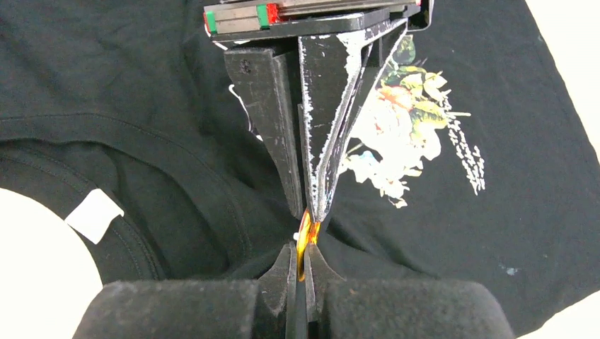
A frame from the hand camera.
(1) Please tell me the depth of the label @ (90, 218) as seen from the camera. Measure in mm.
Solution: 204 millimetres
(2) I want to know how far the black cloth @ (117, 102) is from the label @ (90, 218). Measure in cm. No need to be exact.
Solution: 9 centimetres
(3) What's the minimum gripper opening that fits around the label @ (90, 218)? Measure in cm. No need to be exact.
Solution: 3 centimetres
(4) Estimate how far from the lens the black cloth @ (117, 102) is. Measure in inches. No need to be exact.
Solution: 9 inches
